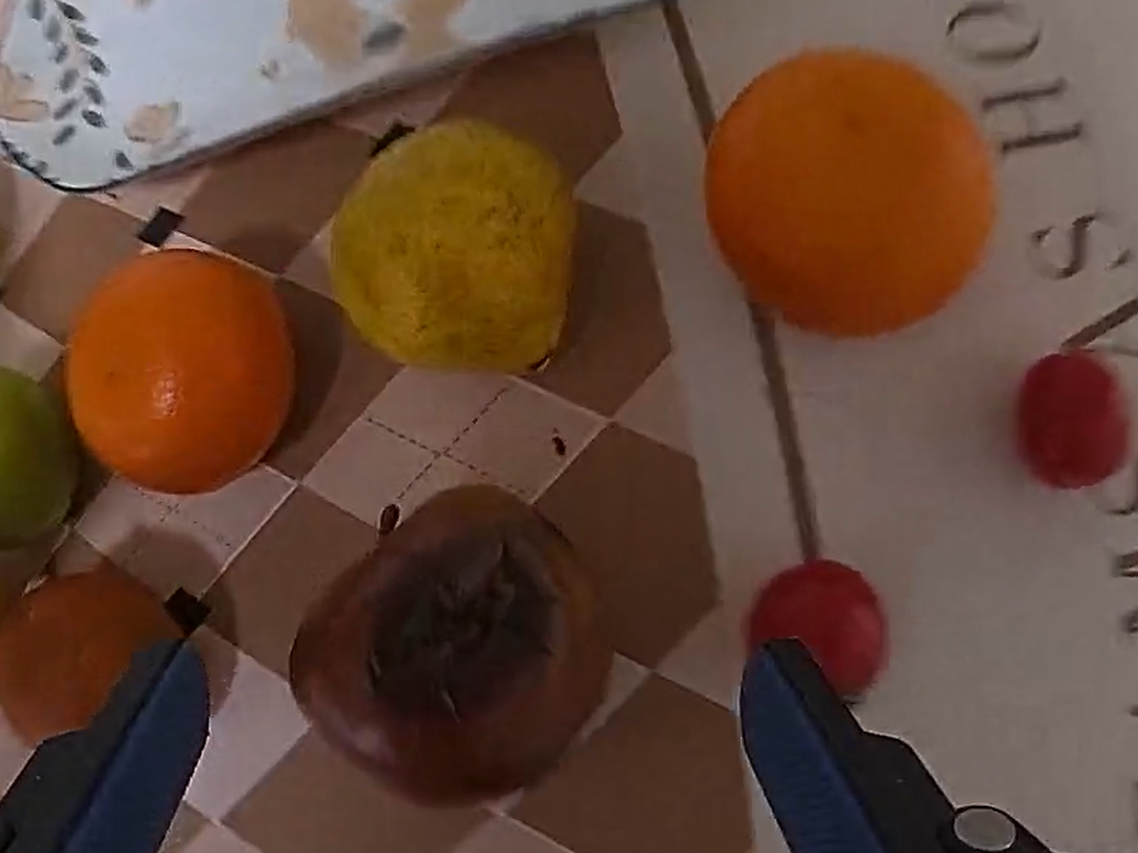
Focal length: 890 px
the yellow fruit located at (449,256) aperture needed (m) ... 0.05
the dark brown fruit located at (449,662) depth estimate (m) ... 0.15
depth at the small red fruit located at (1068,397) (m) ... 0.16
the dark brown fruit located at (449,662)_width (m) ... 0.06
